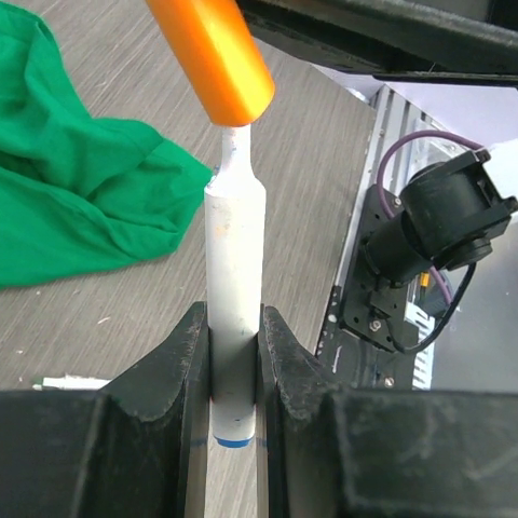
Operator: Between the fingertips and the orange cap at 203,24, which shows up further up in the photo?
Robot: The orange cap at 203,24
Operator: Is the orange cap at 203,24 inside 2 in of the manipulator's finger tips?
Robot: No
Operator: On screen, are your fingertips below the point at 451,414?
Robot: No
